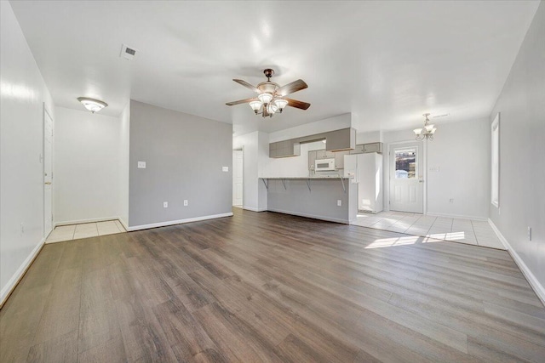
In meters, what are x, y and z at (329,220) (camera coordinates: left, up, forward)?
(-1.34, -0.91, 4.81)

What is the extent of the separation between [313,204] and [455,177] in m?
3.63

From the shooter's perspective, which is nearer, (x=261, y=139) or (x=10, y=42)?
(x=10, y=42)

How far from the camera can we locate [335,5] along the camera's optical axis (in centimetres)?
172

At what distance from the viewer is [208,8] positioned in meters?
1.75

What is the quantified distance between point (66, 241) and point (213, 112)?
3.35 metres

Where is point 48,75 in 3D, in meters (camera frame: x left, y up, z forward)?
(3.19, 1.51, 2.93)

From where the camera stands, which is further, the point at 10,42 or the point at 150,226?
the point at 150,226

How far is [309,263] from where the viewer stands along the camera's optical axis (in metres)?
2.37

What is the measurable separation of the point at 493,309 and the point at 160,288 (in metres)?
2.68

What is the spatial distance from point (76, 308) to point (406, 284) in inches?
109

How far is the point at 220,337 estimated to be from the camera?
127 cm

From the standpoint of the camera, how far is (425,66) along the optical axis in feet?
8.67

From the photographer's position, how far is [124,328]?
1.35 metres

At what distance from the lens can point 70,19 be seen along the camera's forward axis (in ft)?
6.23

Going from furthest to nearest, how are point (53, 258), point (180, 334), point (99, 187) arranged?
point (99, 187) > point (53, 258) > point (180, 334)

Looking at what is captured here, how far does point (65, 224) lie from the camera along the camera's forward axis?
4309 mm

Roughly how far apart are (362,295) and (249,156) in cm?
523

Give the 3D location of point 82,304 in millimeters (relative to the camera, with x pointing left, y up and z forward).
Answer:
(1494, -969, 1619)

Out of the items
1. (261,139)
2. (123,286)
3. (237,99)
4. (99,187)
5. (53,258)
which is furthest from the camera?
(261,139)

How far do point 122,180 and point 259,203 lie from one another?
3379 mm

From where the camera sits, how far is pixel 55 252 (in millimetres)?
2734

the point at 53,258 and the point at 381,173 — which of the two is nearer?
the point at 53,258
